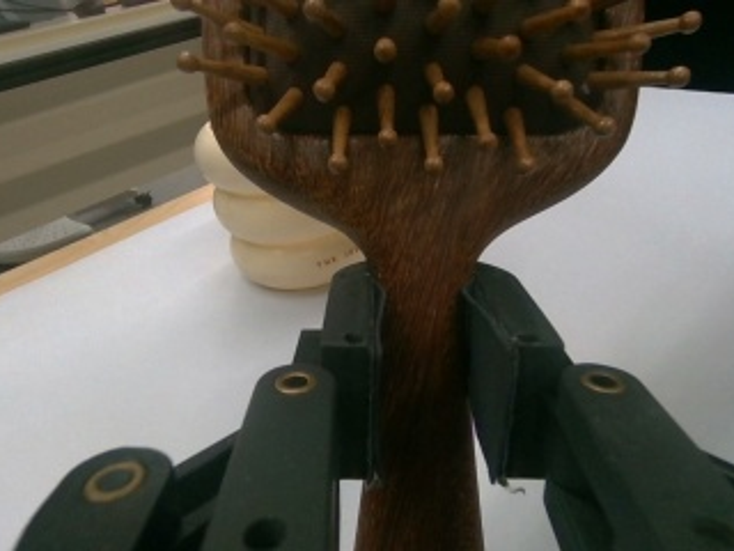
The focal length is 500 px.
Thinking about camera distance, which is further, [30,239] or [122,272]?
[30,239]

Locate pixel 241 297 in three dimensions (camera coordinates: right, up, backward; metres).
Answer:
(-0.079, -0.014, -0.314)

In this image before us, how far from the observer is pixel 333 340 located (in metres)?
0.072

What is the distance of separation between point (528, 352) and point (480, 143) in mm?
31

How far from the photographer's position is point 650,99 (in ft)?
1.561

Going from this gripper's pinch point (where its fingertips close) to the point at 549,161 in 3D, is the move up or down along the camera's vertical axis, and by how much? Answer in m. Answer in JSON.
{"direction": "up", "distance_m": 0.025}

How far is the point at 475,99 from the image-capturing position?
75 mm

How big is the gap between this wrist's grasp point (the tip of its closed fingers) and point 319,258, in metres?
0.178

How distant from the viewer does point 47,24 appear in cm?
129.1

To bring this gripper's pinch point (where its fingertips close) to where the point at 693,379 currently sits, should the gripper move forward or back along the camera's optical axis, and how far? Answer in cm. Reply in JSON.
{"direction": "forward", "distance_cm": 9.2}

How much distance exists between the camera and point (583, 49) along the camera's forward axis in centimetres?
7.6

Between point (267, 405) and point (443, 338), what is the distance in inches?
1.30

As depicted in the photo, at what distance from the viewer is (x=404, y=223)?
0.261 ft

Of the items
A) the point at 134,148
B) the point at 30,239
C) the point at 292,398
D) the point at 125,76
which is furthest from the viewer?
the point at 30,239

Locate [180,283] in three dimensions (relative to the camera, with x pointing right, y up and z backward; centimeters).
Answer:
(-12.8, -0.6, -34.0)

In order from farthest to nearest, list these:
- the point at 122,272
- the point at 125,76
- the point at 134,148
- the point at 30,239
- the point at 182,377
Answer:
1. the point at 30,239
2. the point at 134,148
3. the point at 125,76
4. the point at 122,272
5. the point at 182,377

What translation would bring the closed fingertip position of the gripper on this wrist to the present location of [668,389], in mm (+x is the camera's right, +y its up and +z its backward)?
(114, -41, -91)

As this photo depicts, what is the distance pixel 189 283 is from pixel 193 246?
54mm

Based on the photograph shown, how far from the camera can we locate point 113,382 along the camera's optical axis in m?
0.267

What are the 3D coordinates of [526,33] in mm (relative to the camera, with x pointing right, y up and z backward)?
(25, 38, -77)

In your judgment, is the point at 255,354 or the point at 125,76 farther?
the point at 125,76

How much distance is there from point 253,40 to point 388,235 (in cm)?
3.6

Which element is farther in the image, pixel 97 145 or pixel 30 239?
pixel 30 239

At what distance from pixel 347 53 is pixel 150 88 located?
4.799 ft

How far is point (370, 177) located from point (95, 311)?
12.36 inches

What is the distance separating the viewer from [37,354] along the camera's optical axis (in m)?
0.299

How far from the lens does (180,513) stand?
61 mm
